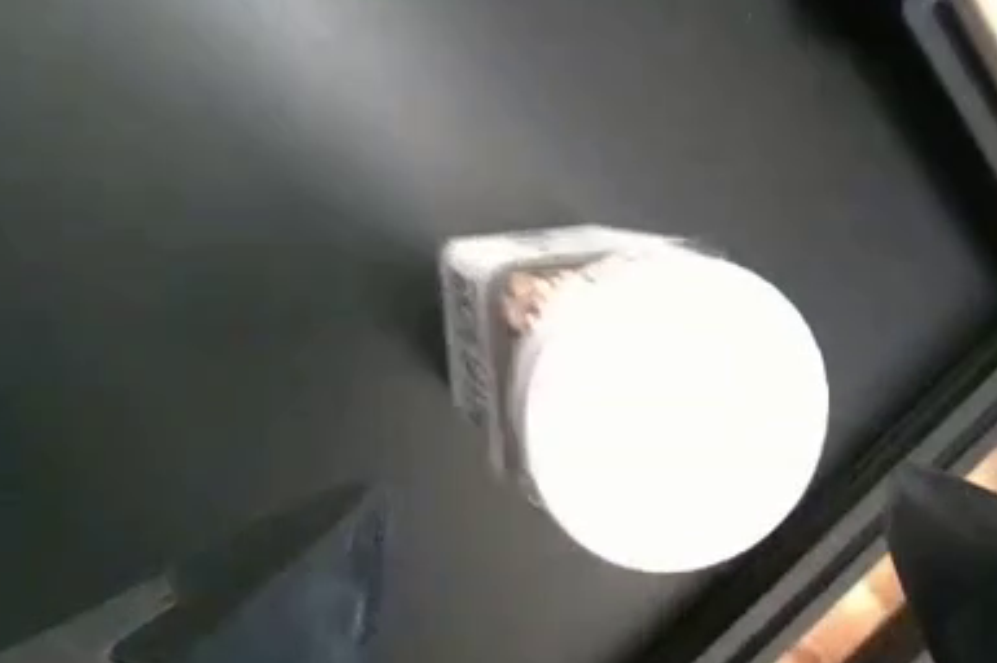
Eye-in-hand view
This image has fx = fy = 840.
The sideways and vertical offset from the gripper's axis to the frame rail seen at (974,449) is 4.1 in to the right and 2.1 in down.
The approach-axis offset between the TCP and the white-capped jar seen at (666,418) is 0.5 in.
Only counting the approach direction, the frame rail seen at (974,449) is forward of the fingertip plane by 4.9 in.
